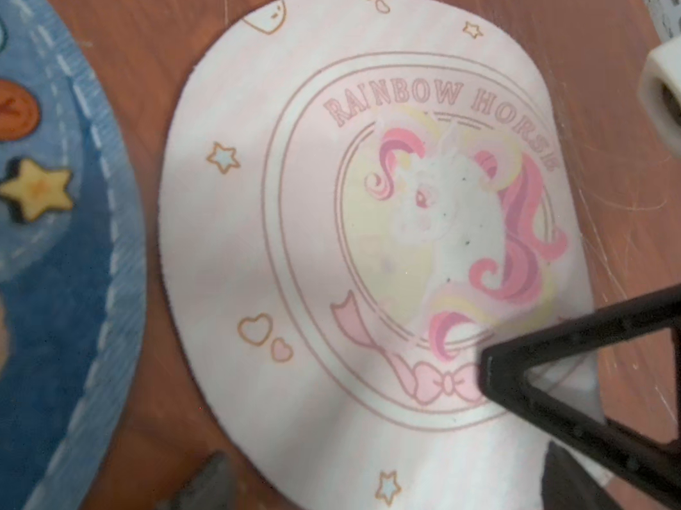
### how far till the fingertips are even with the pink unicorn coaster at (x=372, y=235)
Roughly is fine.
about 6 centimeters

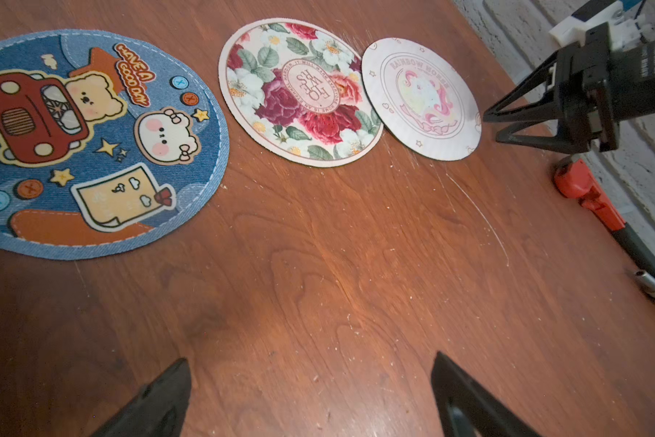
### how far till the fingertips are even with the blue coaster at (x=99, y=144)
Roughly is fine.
about 12 centimeters

